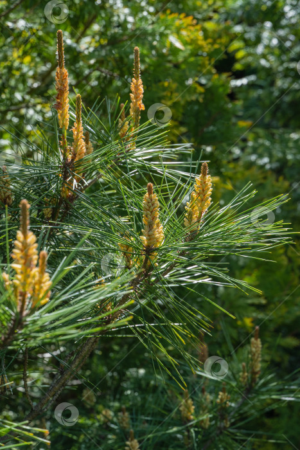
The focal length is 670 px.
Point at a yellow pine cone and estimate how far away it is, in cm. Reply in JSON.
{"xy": [61, 86], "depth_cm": 66.5}
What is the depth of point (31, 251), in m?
0.518
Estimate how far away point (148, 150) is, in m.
0.744
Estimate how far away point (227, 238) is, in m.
0.656
